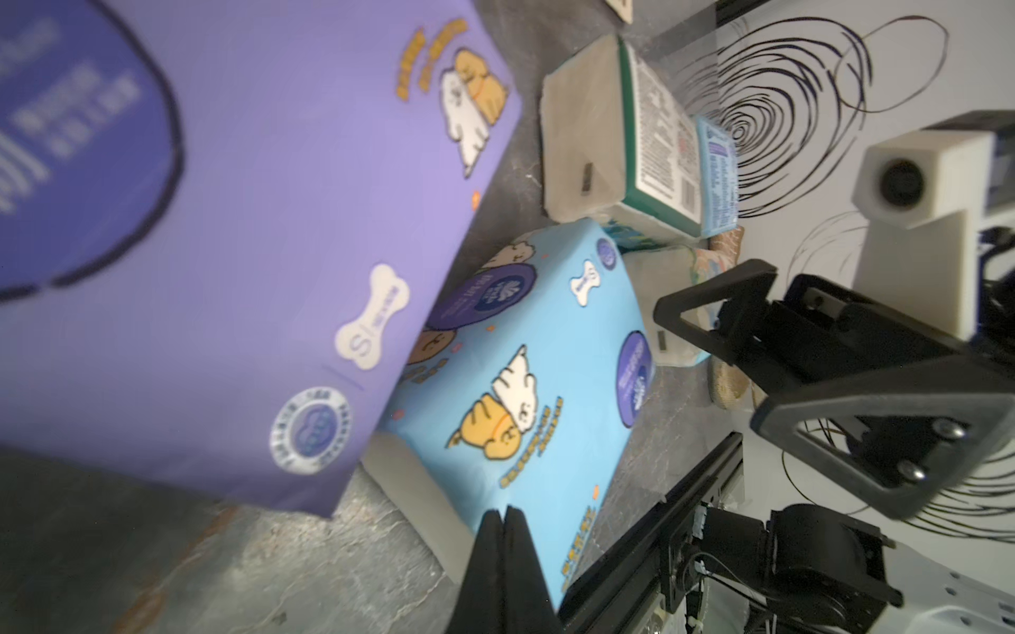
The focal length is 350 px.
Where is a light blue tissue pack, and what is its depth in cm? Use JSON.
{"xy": [519, 394], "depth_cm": 11.5}
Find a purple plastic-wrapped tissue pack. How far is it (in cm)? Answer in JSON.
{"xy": [251, 155], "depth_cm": 6.3}
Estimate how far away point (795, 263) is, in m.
0.585
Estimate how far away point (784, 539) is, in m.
0.337
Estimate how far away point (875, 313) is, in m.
0.172
